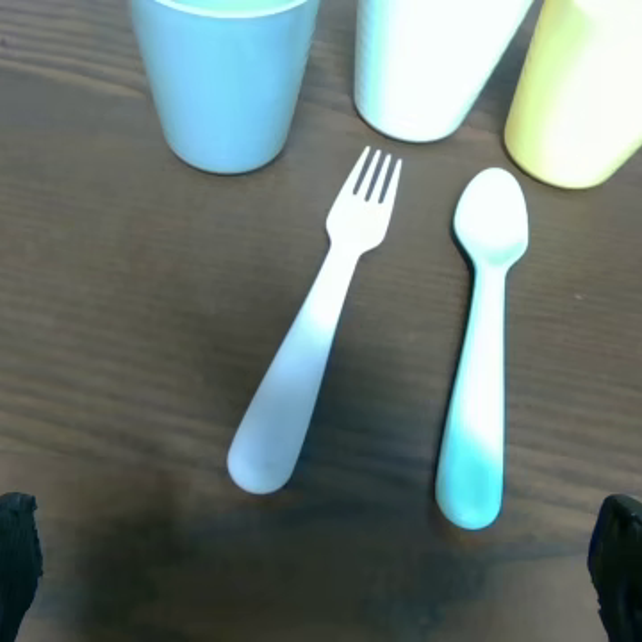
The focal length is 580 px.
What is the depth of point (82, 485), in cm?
18.5
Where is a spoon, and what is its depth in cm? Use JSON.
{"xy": [491, 220], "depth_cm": 25.3}
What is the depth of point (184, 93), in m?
0.218
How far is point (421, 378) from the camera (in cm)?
21.8
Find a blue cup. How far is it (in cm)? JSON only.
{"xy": [225, 47], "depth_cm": 19.7}
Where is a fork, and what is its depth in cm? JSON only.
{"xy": [264, 448], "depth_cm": 19.3}
